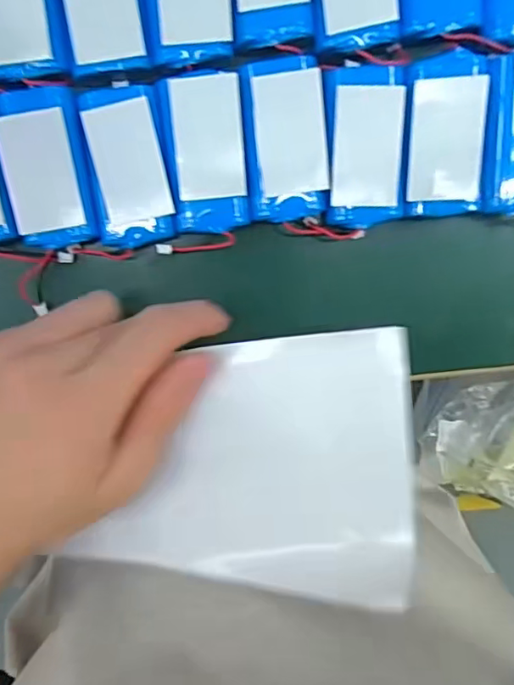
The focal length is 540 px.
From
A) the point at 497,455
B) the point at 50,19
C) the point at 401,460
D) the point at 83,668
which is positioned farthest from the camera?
the point at 497,455

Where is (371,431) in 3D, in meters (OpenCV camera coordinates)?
(0.044, 0.034, 0.207)

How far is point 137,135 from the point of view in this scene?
0.832 ft

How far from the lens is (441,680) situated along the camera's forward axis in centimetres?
24.5

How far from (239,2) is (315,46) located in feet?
0.123

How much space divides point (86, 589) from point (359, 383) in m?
0.242

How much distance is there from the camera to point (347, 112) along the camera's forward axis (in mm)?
259

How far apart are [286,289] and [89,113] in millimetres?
130

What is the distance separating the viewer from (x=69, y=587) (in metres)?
0.343

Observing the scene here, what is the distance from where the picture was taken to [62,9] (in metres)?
0.243

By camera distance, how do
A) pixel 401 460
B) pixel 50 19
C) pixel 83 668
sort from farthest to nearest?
pixel 83 668
pixel 50 19
pixel 401 460

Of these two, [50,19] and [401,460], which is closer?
[401,460]

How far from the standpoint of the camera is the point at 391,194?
0.269m

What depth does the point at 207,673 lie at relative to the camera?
267 mm

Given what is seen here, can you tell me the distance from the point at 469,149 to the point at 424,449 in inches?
27.58

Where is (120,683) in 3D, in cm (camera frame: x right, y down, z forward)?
(-7.5, 18.7, 27.7)

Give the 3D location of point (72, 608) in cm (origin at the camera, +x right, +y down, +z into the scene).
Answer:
(-11.6, 16.8, 32.2)

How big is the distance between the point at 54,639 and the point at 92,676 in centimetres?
3.7

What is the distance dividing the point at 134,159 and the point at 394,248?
0.143m

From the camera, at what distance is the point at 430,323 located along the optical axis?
1.018 feet

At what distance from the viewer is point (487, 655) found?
0.263 meters

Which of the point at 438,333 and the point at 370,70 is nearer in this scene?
the point at 370,70

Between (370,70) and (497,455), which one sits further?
(497,455)
